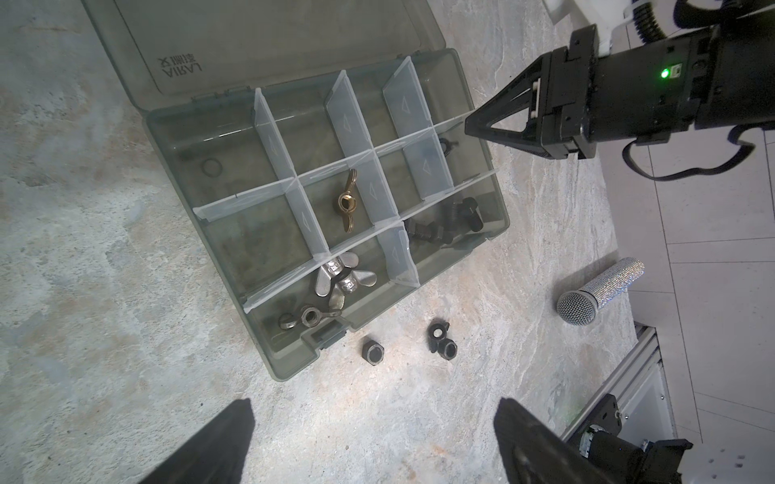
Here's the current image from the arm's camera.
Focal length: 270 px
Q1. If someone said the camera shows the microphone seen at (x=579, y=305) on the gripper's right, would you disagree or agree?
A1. Agree.

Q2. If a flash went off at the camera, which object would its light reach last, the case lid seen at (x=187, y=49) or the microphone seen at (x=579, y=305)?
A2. The microphone.

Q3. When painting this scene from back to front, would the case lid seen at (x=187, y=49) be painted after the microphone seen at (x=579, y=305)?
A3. Yes.

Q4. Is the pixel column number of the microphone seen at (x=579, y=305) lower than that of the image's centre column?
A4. No.

